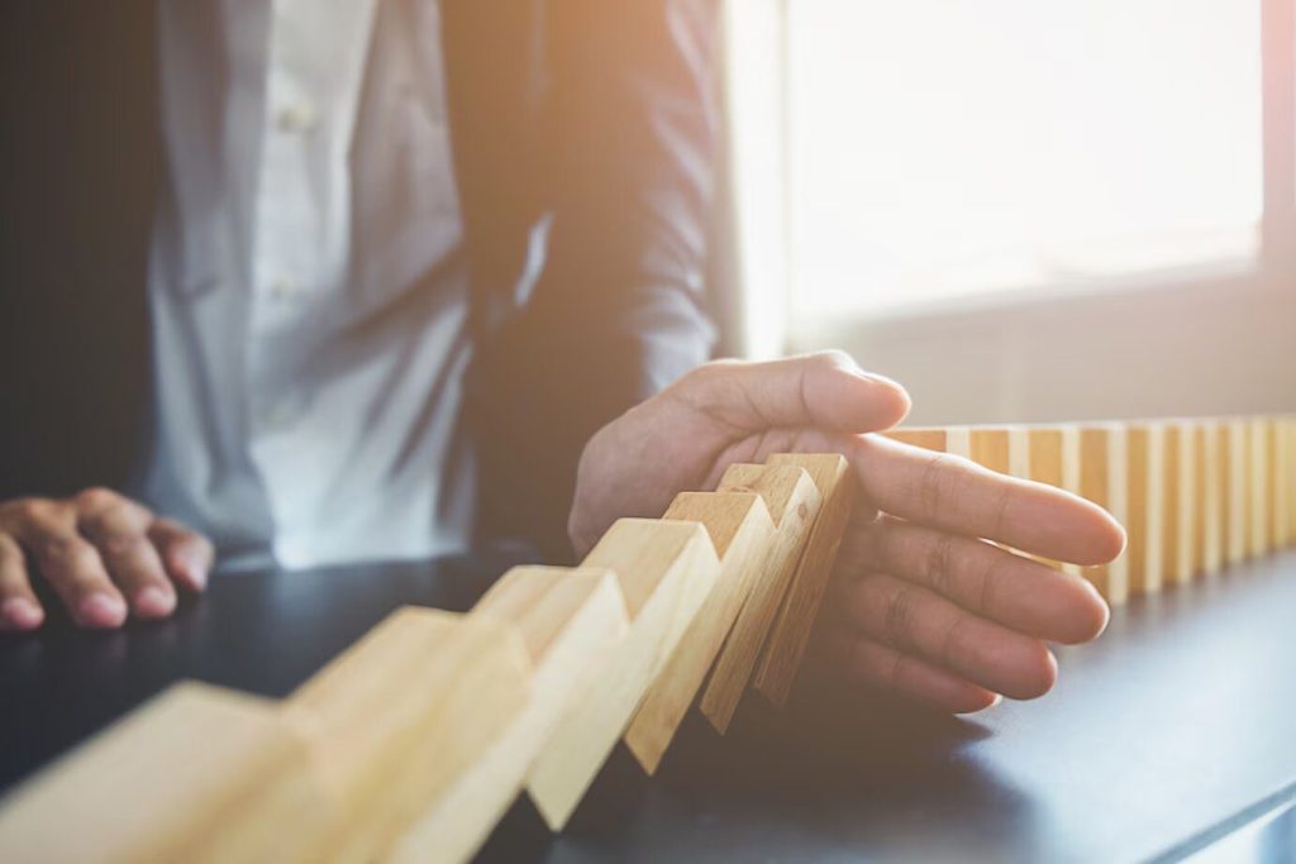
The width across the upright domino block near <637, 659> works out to 2.8 cm.
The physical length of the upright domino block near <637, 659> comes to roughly 7.3 cm.
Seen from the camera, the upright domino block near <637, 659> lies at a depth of 25.8 cm.
